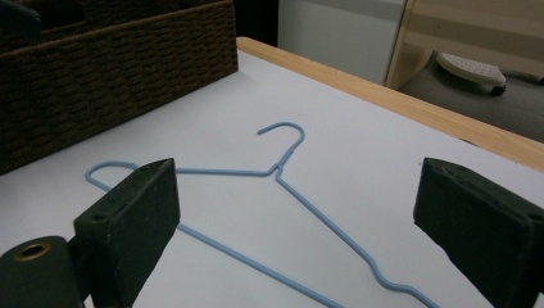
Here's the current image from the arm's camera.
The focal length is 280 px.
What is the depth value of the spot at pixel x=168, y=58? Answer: 40.0cm
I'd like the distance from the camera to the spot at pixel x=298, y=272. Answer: 23.2cm
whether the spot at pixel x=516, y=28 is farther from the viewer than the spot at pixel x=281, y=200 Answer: yes
